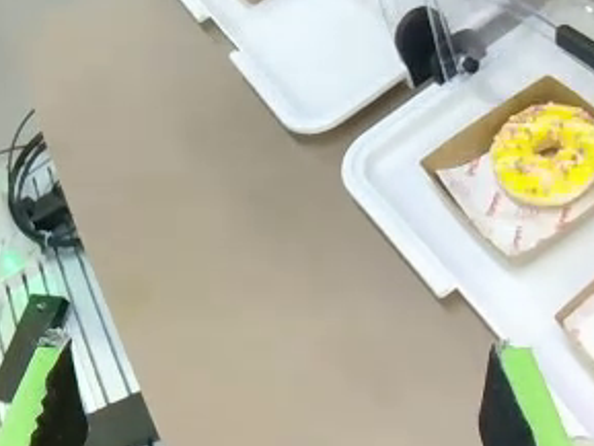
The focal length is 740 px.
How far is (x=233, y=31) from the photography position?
0.854 metres

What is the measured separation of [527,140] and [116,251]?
0.413 meters

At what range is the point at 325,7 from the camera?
83.2 centimetres

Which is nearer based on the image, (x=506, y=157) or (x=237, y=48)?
(x=506, y=157)

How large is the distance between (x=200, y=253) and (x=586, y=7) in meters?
0.412

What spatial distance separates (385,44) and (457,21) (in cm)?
15.2

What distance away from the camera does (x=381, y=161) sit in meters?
0.666

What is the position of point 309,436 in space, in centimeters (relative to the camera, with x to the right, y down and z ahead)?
(1.1, 16.5, 56.5)

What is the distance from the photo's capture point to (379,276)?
24.47 inches

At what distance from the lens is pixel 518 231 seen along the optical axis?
58.5 centimetres

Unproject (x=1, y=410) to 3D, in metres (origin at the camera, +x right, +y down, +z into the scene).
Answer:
(-0.365, 0.241, 0.871)

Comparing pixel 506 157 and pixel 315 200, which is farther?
pixel 315 200

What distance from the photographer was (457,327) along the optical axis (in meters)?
0.570

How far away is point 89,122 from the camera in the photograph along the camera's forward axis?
2.889ft

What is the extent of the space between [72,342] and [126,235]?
0.717 feet

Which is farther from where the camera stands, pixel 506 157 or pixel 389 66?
pixel 389 66

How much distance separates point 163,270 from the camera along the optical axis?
2.330ft

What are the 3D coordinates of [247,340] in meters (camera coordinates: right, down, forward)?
(-0.041, 0.100, 0.634)

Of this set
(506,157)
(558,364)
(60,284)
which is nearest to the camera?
(558,364)

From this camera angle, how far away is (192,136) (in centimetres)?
80.2

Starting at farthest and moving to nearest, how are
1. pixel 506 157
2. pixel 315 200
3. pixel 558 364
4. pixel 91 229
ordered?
pixel 91 229, pixel 315 200, pixel 506 157, pixel 558 364

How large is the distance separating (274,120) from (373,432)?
352 mm

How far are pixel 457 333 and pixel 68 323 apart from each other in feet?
1.772
